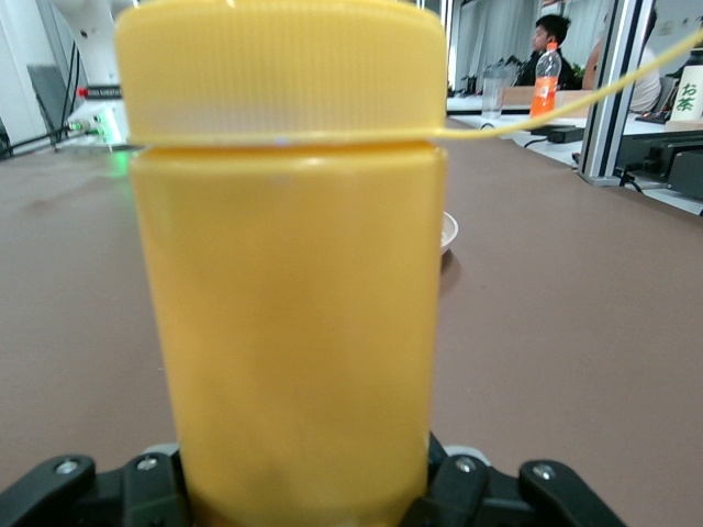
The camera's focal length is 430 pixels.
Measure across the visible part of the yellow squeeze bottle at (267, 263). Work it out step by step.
Real span ≈ 5.9 cm
Opposite edges: (147, 263), (438, 263)
Apparent span = 438 - 147 = 291 px
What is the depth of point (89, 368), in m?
0.25
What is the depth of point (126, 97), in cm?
7.8
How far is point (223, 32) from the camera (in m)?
0.07
